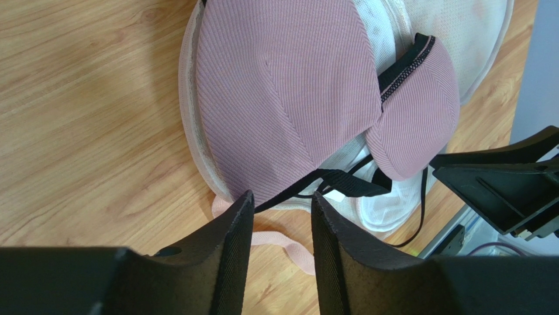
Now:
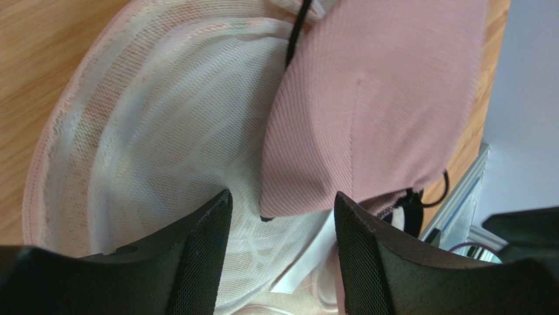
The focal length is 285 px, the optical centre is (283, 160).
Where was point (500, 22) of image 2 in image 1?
[524, 35]
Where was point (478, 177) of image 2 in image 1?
hidden
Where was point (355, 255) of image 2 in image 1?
on the gripper
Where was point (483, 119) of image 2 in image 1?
[510, 124]
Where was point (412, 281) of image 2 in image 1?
on the gripper
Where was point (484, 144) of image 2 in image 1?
hidden
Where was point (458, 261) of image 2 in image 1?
on the gripper
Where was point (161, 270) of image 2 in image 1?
on the gripper
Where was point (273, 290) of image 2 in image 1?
hidden
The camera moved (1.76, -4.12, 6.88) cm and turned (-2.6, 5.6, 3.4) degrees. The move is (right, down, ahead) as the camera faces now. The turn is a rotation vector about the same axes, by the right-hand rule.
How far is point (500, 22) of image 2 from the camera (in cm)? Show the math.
In image 1: (524, 35)
Lens distortion: small
Corrected for the turn = (524, 35) rotated by (2.6, -5.6, -3.4) degrees = (477, 16)
Shift in x = 477 - 500 = -23 px
Pixels from centre = 477 - 283 = 194 px
Depth = (focal length · move right - pixels from centre · move ahead) / shift = (285 · 1.76 - 194 · 6.88) / (-23) = (501.6 - 1334.72) / (-23) = -833.12 / (-23) = 36.2 cm
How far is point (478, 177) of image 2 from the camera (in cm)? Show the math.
In image 1: hidden, so can't triangulate
Estimated depth ≈ 58.0 cm
